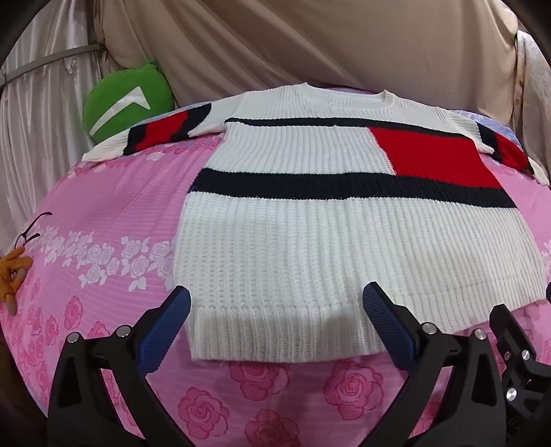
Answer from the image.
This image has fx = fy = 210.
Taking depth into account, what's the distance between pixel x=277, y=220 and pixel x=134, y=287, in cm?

14.4

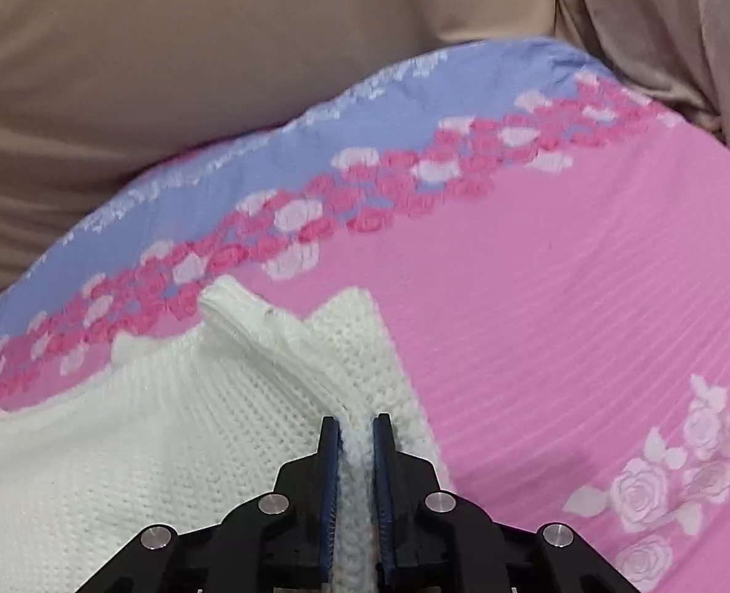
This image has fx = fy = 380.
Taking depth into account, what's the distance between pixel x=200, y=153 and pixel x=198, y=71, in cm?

12.0

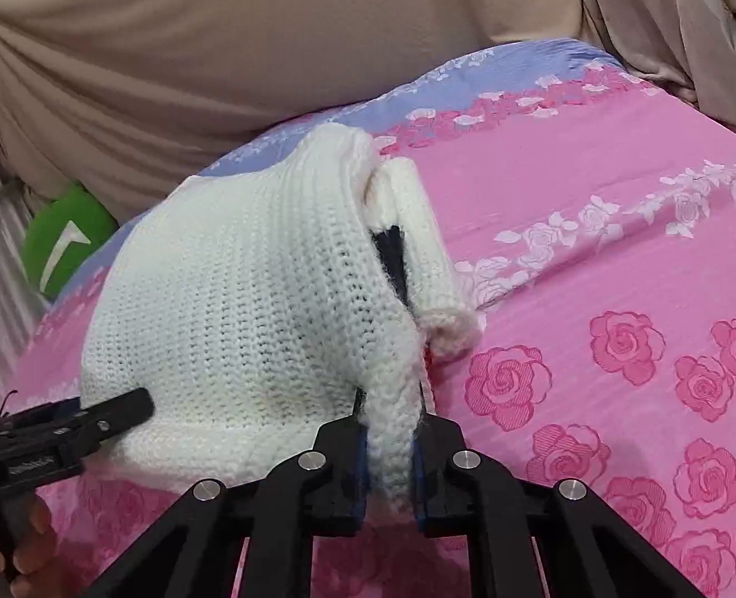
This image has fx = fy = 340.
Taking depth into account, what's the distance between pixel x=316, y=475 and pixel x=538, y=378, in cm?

9.9

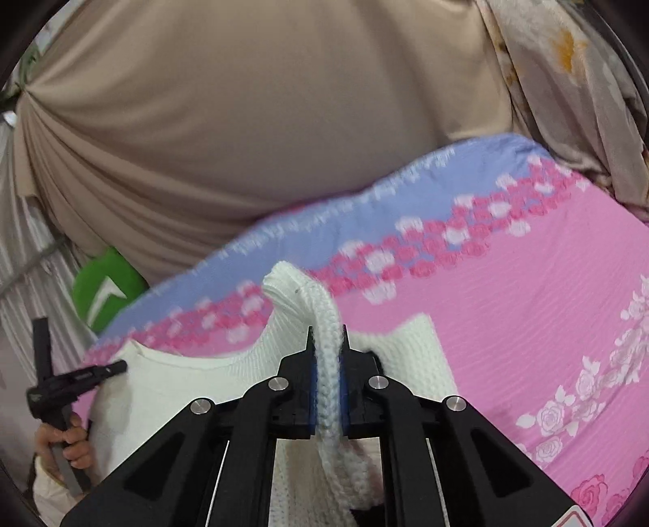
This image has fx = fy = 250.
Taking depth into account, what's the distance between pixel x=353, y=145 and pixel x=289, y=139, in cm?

13.7

